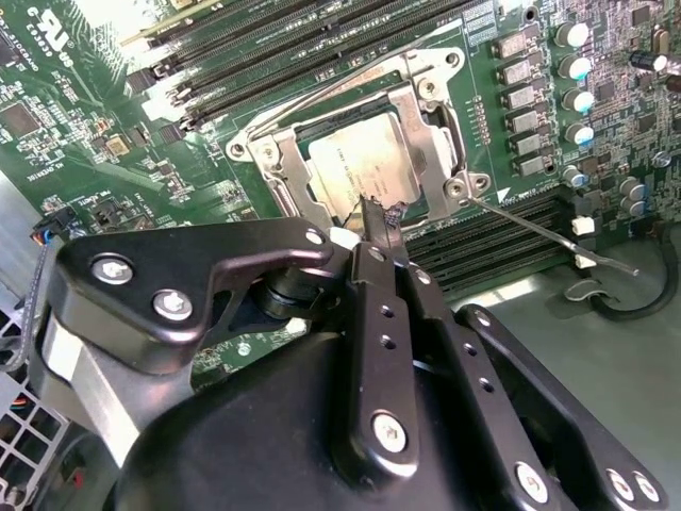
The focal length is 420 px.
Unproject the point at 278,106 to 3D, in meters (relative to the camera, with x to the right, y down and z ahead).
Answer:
(-0.024, -0.058, 0.168)

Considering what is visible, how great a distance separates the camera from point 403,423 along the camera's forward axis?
6.8cm

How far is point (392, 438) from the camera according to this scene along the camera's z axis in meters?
0.064

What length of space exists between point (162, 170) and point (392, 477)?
0.527 ft

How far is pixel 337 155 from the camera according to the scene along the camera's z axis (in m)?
0.174

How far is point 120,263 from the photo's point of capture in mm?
75

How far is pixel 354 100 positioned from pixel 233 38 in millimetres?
50

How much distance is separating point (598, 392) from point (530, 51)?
0.138m

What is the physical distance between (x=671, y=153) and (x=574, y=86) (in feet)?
0.209

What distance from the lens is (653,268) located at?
0.199m

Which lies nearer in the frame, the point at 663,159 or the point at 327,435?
the point at 327,435

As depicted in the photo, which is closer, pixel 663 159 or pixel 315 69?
pixel 315 69

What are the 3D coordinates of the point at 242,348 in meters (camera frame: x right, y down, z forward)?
(-0.055, 0.054, 0.238)

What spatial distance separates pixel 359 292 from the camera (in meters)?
0.099

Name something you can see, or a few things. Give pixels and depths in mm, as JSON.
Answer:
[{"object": "cover", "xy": [416, 128], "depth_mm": 160}, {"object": "lever", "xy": [553, 237], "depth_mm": 200}, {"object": "cpu", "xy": [351, 160], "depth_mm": 175}]

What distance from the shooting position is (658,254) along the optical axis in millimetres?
204

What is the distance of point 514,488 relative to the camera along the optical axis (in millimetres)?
62

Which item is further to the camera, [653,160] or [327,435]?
[653,160]
